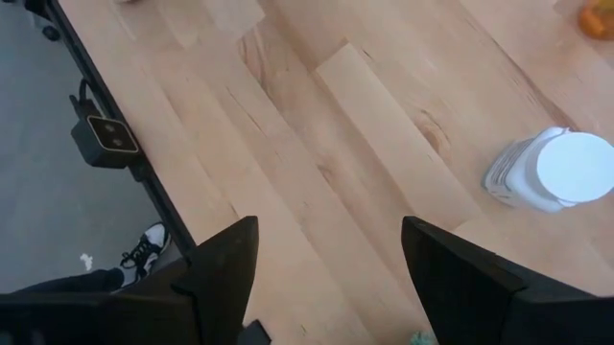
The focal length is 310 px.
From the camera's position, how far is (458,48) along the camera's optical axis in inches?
10.54

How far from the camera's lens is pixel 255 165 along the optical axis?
0.31 metres

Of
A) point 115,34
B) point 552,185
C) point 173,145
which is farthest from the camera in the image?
point 115,34

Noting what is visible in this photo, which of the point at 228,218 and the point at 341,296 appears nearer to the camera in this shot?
the point at 341,296

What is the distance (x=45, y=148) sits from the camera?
1.48 meters

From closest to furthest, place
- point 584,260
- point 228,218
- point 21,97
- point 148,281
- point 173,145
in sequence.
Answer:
1. point 148,281
2. point 584,260
3. point 228,218
4. point 173,145
5. point 21,97

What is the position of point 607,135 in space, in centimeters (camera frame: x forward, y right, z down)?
(23.7, 23.2, -2.9)

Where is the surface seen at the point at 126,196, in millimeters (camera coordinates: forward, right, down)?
(1335, -763, 101)

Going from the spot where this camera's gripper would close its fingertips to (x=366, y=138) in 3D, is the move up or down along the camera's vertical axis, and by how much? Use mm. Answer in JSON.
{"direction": "up", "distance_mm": 50}

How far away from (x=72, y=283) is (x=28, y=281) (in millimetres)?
628

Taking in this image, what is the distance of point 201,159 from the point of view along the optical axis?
327 mm

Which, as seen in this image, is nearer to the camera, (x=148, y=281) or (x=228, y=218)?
(x=148, y=281)

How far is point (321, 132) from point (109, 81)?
264 mm

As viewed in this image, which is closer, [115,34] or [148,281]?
[148,281]

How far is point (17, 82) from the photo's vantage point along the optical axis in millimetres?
1546

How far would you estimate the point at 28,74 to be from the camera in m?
1.53

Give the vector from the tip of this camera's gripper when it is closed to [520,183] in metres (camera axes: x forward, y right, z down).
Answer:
(0.086, 0.126, -0.012)

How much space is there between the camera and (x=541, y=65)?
0.25 m

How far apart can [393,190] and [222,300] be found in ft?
0.74

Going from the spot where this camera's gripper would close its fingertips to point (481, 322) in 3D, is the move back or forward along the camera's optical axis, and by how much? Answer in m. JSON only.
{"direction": "back", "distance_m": 0.042}

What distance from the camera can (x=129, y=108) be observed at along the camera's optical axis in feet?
1.17

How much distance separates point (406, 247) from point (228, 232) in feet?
0.19

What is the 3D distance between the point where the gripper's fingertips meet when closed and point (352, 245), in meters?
0.18

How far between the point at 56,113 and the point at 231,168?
63.90 inches

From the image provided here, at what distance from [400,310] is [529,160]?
6.26 inches

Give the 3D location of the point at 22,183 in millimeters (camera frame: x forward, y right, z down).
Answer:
(1503, -1365, 49)

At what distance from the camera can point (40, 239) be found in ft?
4.75
